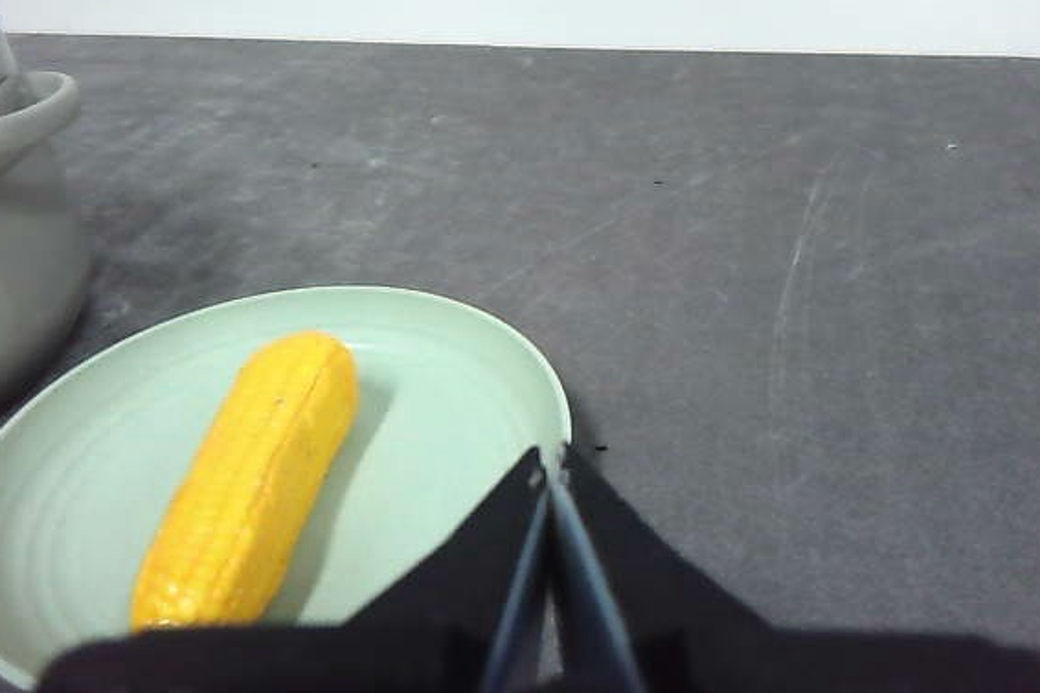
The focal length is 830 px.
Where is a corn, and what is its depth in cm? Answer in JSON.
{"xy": [219, 556], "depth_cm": 22.9}
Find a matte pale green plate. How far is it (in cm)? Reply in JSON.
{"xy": [61, 502], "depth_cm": 28.6}
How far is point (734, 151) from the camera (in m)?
0.551
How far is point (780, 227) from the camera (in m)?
0.461
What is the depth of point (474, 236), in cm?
46.1
